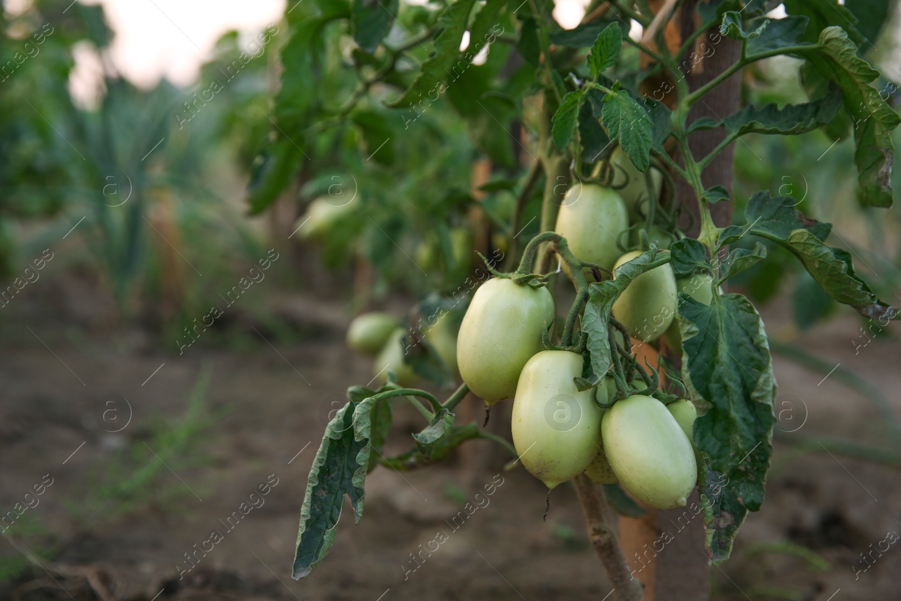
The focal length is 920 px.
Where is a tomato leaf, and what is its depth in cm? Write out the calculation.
Position in the image: (729, 407)
Endpoints: (723, 295), (727, 557)
Size in pixels = sqrt((727 - 723)^2 + (557 - 295)^2) = 262 px
Real size: about 11.7 cm
Depth = focal length * real size / size in pixels = 920 * 11.7 / 262 = 41.1 cm
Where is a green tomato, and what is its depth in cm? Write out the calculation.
Position in the image: (554, 419)
Endpoints: (551, 351), (560, 482)
Size in pixels = sqrt((560 - 551)^2 + (482 - 351)^2) = 131 px
Real size: about 6.2 cm
Depth = focal length * real size / size in pixels = 920 * 6.2 / 131 = 43.5 cm
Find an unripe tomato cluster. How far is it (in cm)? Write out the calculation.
Position in the image: (553, 374)
Endpoints: (462, 239), (683, 504)
Size in pixels = sqrt((683 - 462)^2 + (504 - 239)^2) = 345 px
Real size: about 17.4 cm
Depth = focal length * real size / size in pixels = 920 * 17.4 / 345 = 46.4 cm
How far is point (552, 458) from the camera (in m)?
0.427
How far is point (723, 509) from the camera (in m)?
0.413
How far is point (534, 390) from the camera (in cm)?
43.4
